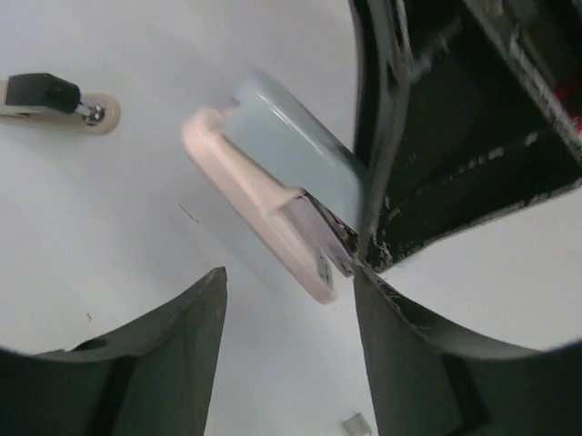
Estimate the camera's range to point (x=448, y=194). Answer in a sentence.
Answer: Point (x=448, y=194) appears at a camera distance of 12.1 cm.
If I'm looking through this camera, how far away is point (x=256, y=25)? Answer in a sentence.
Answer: From the lens, point (x=256, y=25) is about 29.5 cm away.
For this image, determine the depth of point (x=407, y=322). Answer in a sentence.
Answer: Measured from the camera, point (x=407, y=322) is 8.5 cm away.
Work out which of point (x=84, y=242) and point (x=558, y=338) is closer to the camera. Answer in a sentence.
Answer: Of point (x=84, y=242) and point (x=558, y=338), the one in front from the camera's view is point (x=558, y=338).
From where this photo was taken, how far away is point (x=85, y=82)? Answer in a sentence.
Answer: The camera sees point (x=85, y=82) at a depth of 34.7 cm.
